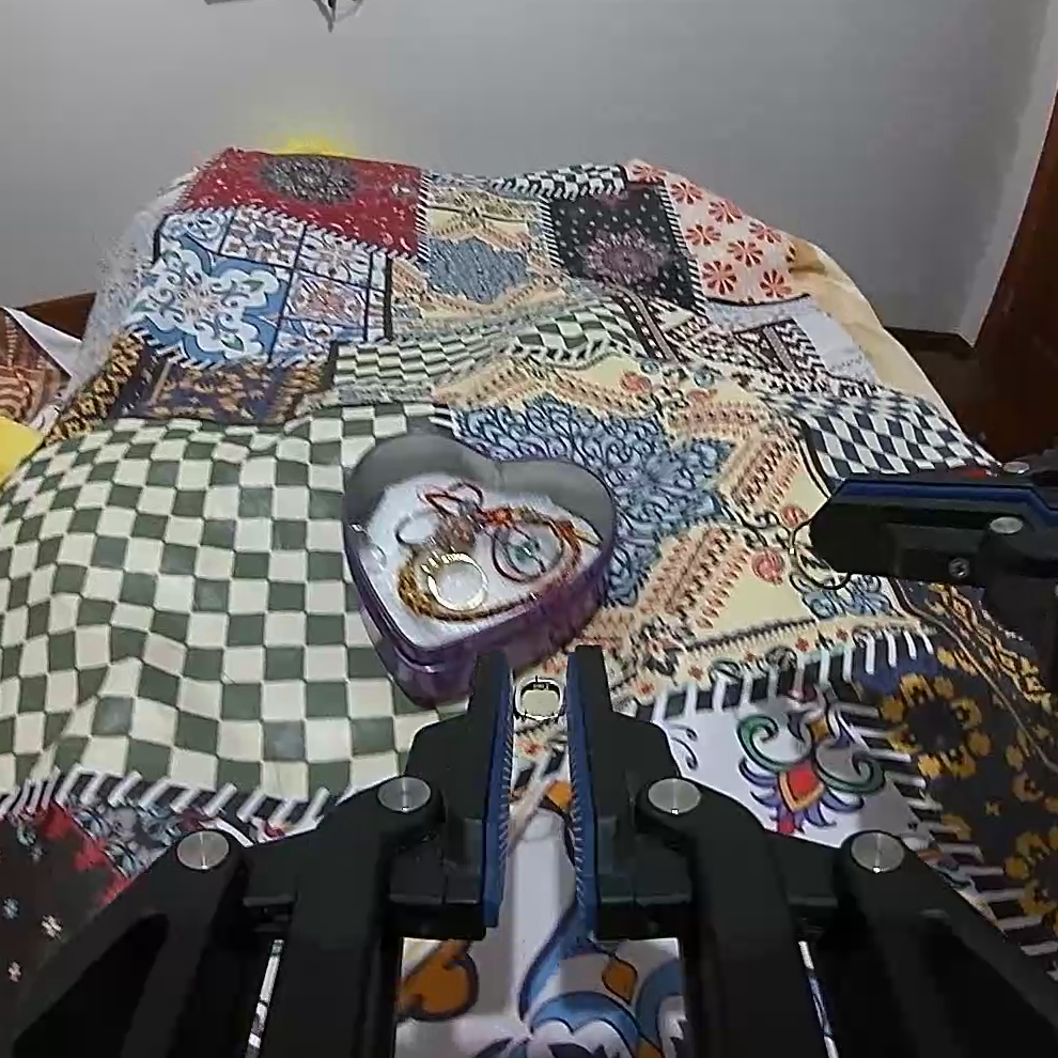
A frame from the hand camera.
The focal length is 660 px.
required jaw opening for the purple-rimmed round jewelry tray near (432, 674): 9.6 cm
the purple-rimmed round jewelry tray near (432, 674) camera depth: 20.2 cm
